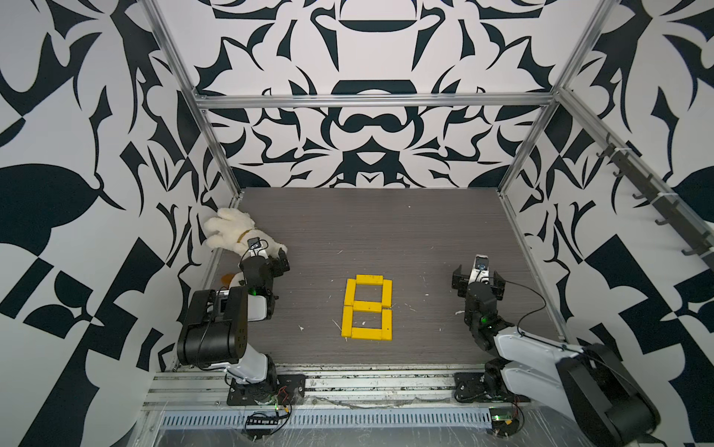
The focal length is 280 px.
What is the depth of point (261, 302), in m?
0.68
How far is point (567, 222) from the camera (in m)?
0.90
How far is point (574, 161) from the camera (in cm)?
87.6
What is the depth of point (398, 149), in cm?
112.5
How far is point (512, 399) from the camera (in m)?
0.74
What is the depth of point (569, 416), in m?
0.49
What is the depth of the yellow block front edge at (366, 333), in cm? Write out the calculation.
Endpoints: (351, 333), (382, 333)
True size ≈ 9.2 cm
Apparent size = 382 - 351 = 31 px
Distance = focal length × true size / apparent size = 280 × 9.2 / 31 = 83.1 cm
